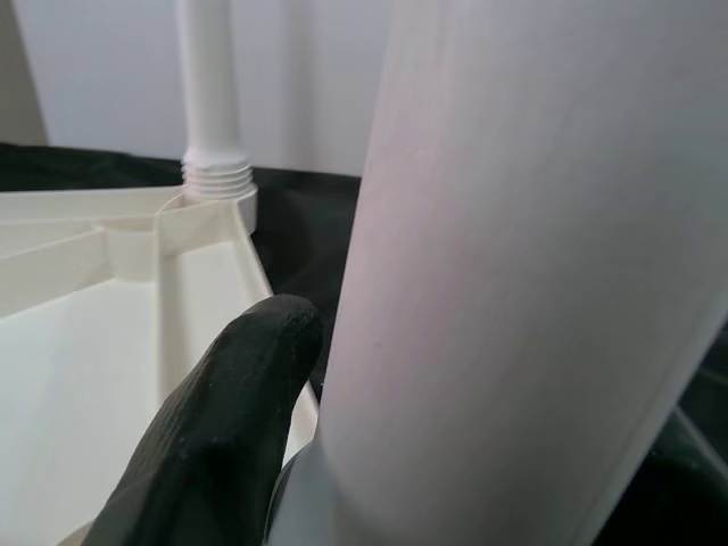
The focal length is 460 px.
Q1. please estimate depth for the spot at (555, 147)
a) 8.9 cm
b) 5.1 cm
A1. b)

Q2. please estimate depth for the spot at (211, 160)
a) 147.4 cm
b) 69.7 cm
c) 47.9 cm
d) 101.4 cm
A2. c)

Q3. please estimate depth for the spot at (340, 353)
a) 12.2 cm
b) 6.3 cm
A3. b)

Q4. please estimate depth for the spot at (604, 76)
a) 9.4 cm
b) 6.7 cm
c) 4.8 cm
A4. c)

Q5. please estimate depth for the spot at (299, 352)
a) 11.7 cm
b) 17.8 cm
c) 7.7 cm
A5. c)

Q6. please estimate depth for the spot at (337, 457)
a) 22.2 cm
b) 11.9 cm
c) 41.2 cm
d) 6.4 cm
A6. d)

